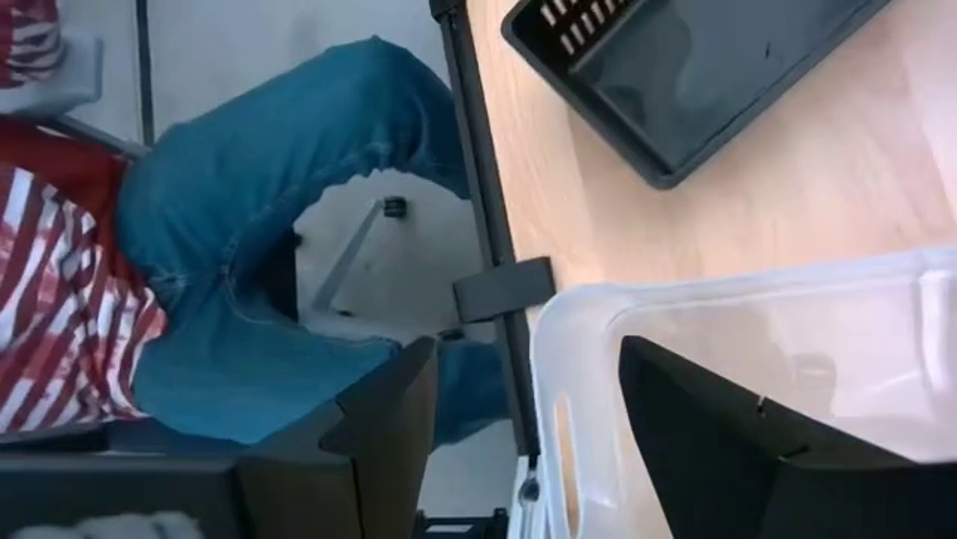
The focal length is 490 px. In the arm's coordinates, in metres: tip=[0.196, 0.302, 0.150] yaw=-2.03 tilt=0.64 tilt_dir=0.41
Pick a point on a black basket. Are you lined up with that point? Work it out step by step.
Black basket: at (669, 68)
Where the gripper would land if lowered straight down: (654, 319)
Error right in the image ~ 0.008 m
Error up in the image ~ 0.130 m
Image right, in the arm's axes = (cos(yaw), sin(yaw)) = (cos(-2.03), sin(-2.03)) = (-0.443, -0.896)
Image up, in the arm's axes = (-sin(yaw), cos(yaw)) = (0.896, -0.443)
Move = error right * image right + error up * image up = 0.008 * (-0.443, -0.896) + 0.130 * (0.896, -0.443) = (0.113, -0.065) m
Target = tip + move = (0.196, 0.302) + (0.113, -0.065) = (0.309, 0.237) m
Distance to move = sqrt(0.113**2 + (-0.065)**2) = 0.130 m
Lined up (within 0.02 m)? 0.130 >= 0.02, so no
